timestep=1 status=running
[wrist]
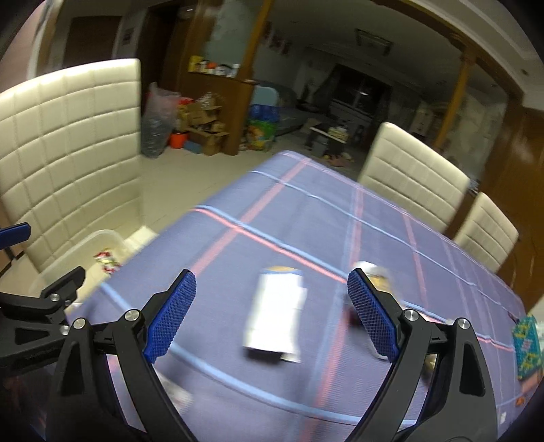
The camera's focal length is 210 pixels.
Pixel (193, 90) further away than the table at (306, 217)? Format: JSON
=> {"answer": true}
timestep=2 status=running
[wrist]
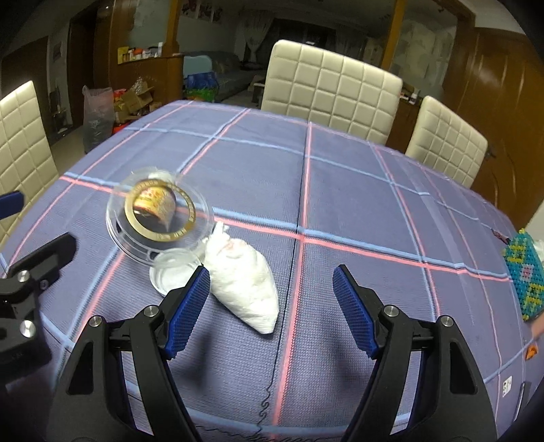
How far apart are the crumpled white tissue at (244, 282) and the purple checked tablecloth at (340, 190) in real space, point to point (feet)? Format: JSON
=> {"answer_ft": 0.6}
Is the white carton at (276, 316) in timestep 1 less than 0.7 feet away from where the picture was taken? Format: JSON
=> {"answer": true}
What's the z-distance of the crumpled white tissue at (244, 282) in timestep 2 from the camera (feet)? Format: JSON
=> {"answer_ft": 0.4}
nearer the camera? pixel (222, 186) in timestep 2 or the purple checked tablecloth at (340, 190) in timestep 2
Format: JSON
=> {"answer": "pixel (222, 186) in timestep 2"}
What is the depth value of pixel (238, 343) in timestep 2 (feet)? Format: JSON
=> {"answer_ft": 0.4}
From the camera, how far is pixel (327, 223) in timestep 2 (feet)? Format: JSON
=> {"answer_ft": 0.7}
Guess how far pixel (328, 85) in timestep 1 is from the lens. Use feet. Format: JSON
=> {"answer_ft": 15.5}
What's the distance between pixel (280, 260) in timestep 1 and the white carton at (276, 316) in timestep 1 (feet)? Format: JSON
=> {"answer_ft": 0.3}
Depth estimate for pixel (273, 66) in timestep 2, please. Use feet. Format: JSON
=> {"answer_ft": 1.5}
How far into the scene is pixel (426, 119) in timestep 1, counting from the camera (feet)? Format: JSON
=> {"answer_ft": 10.4}
